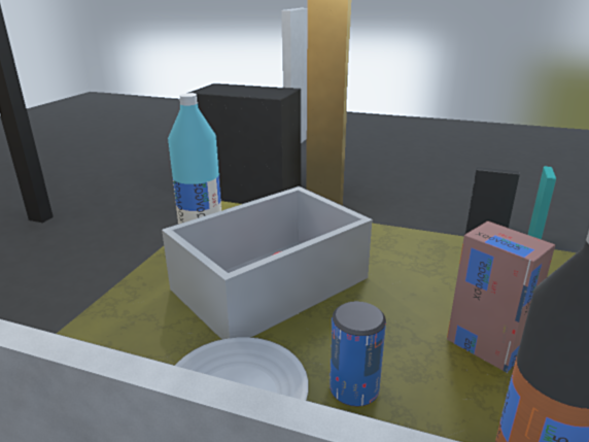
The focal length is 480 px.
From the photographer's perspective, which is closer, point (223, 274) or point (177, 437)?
point (177, 437)

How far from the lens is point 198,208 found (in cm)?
92.2

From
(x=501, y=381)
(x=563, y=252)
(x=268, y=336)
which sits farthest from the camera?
(x=563, y=252)

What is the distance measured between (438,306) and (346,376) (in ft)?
0.925

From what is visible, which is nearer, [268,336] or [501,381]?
[501,381]

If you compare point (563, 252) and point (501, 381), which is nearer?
point (501, 381)

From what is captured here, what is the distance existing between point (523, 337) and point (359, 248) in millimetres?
408

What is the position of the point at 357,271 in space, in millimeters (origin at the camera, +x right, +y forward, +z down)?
(114, 864, 91)

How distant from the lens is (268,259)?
720 millimetres

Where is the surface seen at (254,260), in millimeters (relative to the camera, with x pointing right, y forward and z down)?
(-78, 945, 77)

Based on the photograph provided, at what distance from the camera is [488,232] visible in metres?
0.662

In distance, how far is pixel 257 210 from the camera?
913 mm

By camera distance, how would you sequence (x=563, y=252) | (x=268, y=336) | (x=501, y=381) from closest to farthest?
(x=501, y=381)
(x=268, y=336)
(x=563, y=252)

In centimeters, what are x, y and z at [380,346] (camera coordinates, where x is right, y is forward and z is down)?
(10.5, 58.7, 15.3)

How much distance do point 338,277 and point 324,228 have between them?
0.425ft

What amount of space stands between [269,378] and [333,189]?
2.144m

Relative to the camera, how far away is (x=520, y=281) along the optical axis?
2.012 ft

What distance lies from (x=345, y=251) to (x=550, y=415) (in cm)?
43.1

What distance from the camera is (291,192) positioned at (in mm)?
953

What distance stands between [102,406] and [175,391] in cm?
5.8

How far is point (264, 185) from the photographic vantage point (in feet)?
9.369

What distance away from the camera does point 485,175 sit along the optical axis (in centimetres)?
245.7

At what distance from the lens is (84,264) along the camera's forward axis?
240.1 cm
